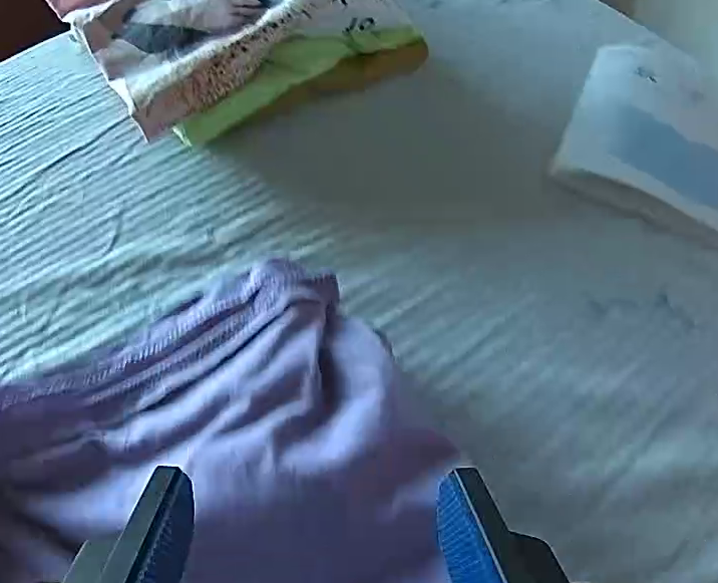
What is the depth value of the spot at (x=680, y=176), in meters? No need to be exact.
The spot at (x=680, y=176) sits about 0.35m away.
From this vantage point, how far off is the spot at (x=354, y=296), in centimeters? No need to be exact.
31cm from the camera.
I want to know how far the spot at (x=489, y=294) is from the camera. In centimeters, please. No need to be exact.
31cm from the camera.
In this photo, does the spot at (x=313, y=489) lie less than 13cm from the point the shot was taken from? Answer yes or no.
no
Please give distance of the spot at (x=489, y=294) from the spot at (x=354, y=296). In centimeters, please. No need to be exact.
Roughly 7cm.
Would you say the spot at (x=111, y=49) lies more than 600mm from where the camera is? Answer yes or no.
no
